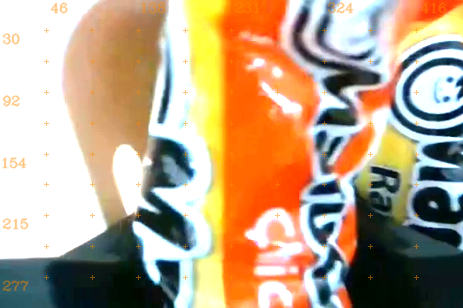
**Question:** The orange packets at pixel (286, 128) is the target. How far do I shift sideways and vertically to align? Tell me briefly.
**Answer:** Just 0.3 cm right and 4.1 cm up.

